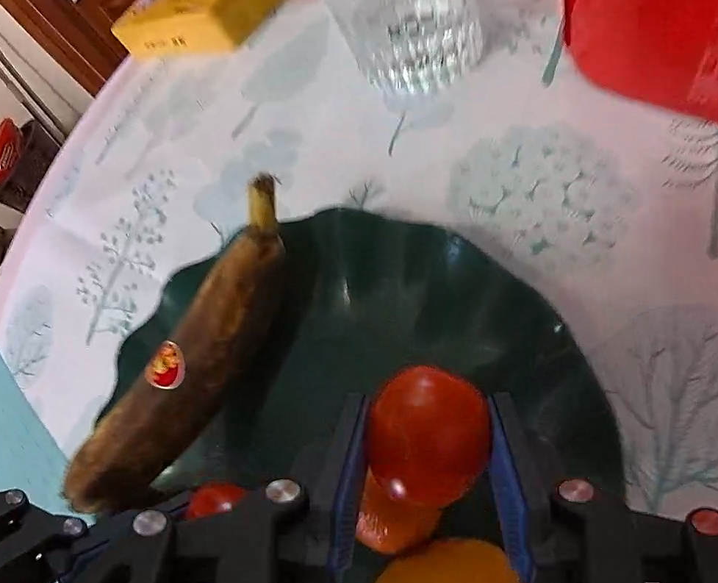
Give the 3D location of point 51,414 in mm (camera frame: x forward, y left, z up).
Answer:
(259, 225, -86)

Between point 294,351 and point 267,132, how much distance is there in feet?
0.472

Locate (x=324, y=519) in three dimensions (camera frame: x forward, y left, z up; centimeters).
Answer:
(7.5, 0.7, -4.1)

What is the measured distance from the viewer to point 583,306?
16.4 centimetres

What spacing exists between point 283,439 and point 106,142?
32.0 cm

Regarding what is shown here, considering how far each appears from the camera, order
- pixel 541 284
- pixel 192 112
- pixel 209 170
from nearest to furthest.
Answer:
pixel 541 284 < pixel 209 170 < pixel 192 112

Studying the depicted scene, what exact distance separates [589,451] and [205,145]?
0.922 feet

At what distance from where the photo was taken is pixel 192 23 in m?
0.301

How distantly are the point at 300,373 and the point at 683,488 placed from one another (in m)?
0.165

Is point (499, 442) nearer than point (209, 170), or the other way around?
point (499, 442)

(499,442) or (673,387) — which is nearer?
(499,442)

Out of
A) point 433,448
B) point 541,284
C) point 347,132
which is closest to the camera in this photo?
point 433,448

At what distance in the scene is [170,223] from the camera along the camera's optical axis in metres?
0.266

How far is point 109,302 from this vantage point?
26.6 centimetres

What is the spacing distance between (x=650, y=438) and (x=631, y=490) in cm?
2.2

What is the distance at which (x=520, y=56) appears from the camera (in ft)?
0.721

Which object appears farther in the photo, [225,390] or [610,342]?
[225,390]

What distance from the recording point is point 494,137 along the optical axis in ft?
0.677

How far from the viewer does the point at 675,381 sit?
0.140 metres

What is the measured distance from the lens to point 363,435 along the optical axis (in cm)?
10.3

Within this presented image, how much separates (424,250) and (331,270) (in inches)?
1.63

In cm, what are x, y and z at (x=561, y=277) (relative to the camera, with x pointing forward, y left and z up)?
(17.1, -8.2, 0.6)

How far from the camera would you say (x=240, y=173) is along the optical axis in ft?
0.846
